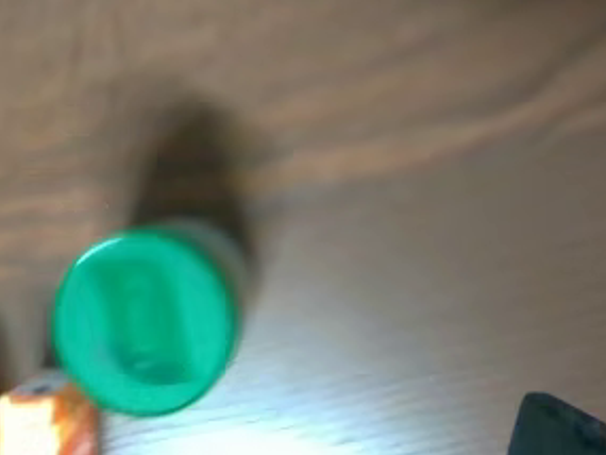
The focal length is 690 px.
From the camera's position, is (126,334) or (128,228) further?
(128,228)

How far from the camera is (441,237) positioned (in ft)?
1.024

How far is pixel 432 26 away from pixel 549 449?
0.798 feet

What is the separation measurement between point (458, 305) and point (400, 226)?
0.133ft

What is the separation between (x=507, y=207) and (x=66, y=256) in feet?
0.641

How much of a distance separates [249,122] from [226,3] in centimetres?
5.5

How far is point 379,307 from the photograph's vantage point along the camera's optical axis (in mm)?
314

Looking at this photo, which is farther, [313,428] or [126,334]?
[313,428]

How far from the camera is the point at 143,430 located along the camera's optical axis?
1.046ft

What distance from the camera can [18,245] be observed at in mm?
315

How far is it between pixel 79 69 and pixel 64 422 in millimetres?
161

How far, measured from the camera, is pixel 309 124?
310 millimetres

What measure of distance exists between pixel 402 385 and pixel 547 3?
0.170 meters

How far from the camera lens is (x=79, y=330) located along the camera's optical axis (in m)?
0.231

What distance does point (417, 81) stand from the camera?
0.309 meters

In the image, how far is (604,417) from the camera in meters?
0.315

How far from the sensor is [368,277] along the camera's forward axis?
1.028 feet

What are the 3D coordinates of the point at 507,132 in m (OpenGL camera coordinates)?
(0.082, 0.040, -0.310)

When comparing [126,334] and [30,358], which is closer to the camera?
[126,334]

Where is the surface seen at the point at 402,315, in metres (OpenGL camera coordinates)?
(0.041, -0.038, -0.314)

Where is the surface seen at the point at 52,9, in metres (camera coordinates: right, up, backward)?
(-0.118, 0.104, -0.310)
